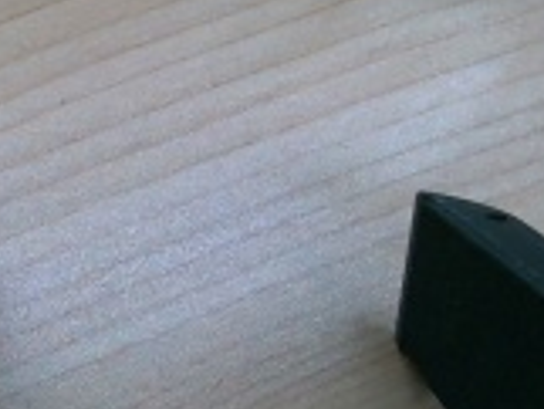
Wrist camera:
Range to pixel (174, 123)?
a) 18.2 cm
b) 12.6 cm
b

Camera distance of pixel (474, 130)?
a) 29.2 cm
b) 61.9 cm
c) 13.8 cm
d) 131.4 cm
c

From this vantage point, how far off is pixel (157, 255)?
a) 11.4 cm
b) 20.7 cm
a

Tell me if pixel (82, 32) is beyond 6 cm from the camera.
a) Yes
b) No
a

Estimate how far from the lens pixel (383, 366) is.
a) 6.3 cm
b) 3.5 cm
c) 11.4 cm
c

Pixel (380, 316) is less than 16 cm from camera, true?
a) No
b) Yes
b

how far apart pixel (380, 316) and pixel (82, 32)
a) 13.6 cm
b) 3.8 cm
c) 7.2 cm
c

